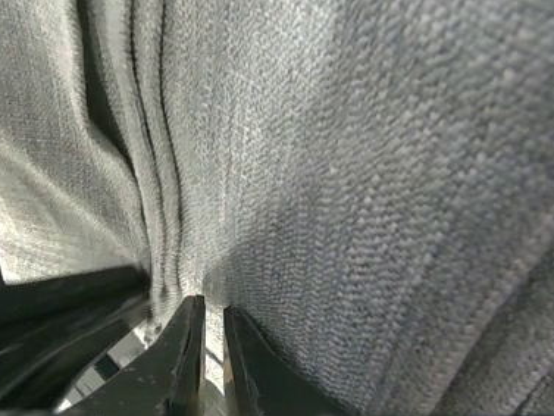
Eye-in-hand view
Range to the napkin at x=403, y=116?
0.080 m
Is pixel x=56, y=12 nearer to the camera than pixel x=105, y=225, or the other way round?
Pixel x=56, y=12
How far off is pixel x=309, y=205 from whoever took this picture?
0.103 m
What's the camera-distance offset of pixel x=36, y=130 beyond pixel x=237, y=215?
0.032 m
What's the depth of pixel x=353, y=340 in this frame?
0.106 m
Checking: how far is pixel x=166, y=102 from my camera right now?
0.122 m
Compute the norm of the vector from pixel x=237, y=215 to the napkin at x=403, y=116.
0.051 m
